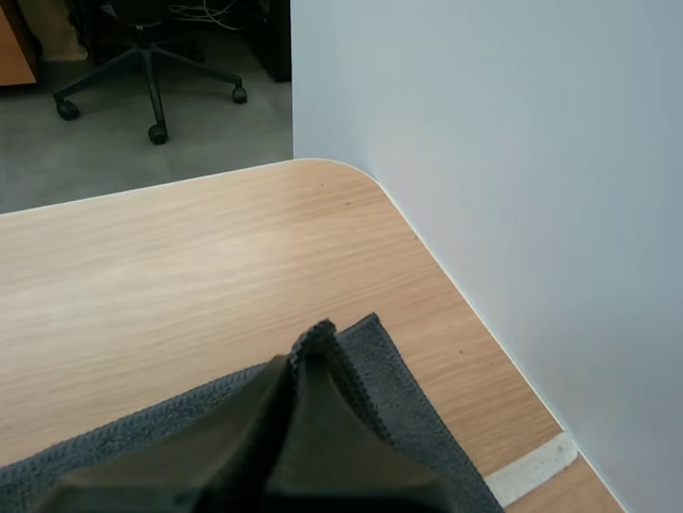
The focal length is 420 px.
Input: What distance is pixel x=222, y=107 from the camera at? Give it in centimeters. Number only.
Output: 154.9
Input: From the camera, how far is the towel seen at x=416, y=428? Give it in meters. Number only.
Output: 0.165
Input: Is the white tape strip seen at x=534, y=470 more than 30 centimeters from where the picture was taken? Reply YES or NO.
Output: NO
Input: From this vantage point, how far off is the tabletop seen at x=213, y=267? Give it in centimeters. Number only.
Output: 21.1
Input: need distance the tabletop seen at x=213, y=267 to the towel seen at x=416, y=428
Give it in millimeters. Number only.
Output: 124
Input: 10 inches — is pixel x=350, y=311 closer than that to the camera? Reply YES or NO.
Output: YES
